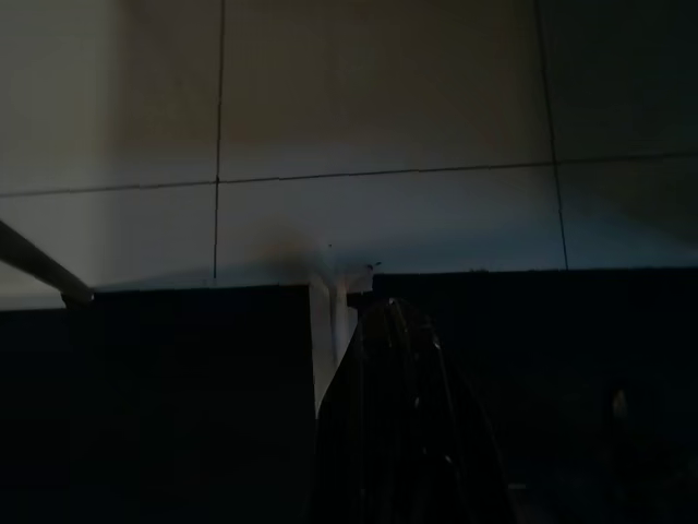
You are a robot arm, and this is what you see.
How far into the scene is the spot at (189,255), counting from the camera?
about 725 mm
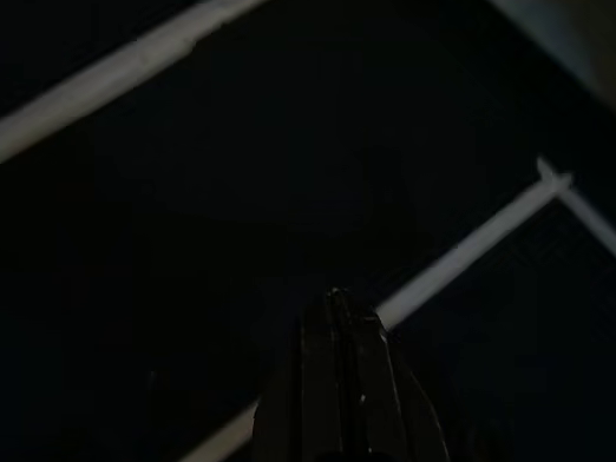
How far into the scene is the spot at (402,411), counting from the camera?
about 77 mm
